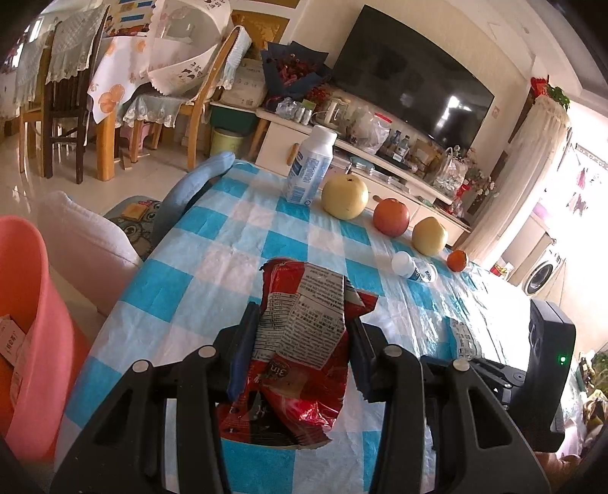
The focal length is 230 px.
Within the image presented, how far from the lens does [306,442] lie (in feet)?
0.254

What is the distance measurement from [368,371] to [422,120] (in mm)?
1794

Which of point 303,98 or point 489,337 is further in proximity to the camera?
point 303,98

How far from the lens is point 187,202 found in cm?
29.4

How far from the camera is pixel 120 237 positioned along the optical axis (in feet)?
0.608

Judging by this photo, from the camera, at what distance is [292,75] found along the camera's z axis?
1.047 m

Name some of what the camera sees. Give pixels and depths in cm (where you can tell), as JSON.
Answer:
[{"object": "apple", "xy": [391, 218], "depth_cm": 41.5}, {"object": "upright milk bottle", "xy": [309, 167], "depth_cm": 35.0}, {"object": "orange", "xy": [457, 260], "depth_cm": 44.0}, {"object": "crumpled red snack bag", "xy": [304, 342], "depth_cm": 9.3}, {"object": "pink bin", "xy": [31, 304]}]

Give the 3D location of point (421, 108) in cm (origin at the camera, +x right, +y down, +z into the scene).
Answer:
(85.2, -98.9, 126.7)

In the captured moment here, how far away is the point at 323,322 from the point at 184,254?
17.7cm

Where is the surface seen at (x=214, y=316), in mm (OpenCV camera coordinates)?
(-72, 57, 180)

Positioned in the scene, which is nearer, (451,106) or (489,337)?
(489,337)

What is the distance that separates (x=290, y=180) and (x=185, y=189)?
17.0 centimetres

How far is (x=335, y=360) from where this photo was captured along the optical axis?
0.092 metres

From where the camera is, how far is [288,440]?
76 millimetres

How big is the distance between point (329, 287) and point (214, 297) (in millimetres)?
128

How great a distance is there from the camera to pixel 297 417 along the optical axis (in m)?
0.080

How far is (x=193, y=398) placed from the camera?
0.165ft

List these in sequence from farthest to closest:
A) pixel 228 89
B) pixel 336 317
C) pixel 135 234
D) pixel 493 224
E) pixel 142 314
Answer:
1. pixel 493 224
2. pixel 228 89
3. pixel 135 234
4. pixel 142 314
5. pixel 336 317
